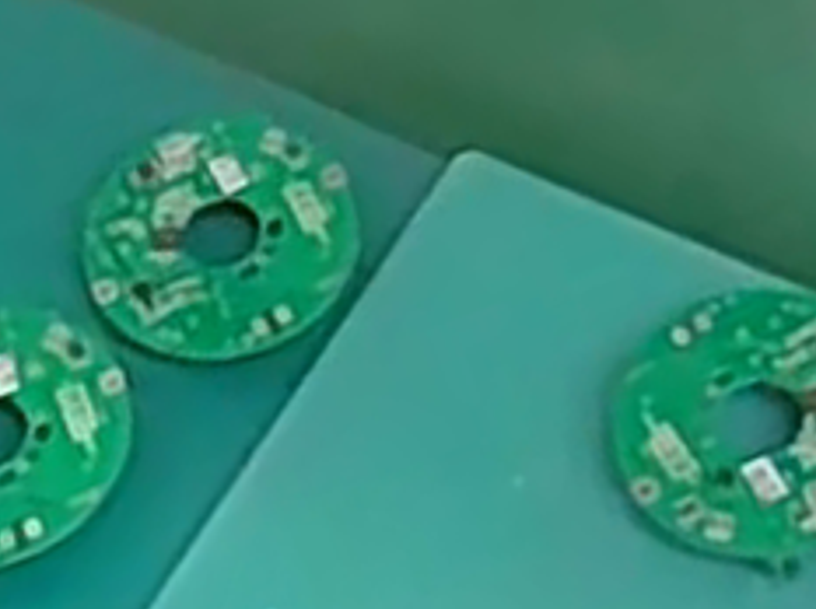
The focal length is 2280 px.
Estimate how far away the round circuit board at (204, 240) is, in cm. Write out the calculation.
Edge pixels: (79, 240), (361, 240)
True span ≈ 6.9 cm
Span in pixels = 361 - 79 = 282 px
Distance = focal length · true span / span in pixels = 2280 · 6.9 / 282 = 55.8 cm
